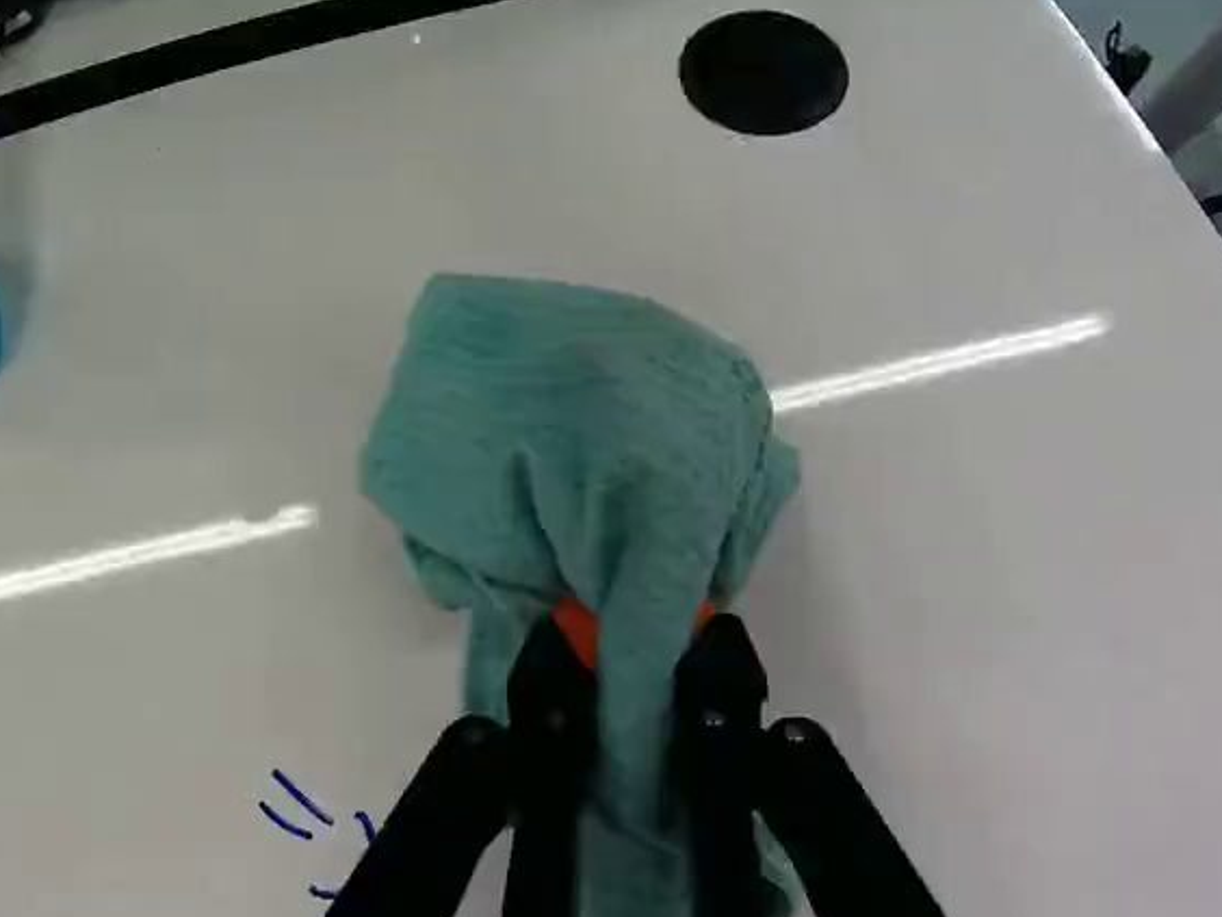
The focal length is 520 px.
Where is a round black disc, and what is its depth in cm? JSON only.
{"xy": [763, 72], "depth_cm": 27.6}
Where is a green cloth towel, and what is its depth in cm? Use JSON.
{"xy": [508, 438], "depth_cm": 15.4}
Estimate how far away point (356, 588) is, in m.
0.212
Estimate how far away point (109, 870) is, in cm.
18.4
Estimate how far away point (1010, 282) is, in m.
0.245
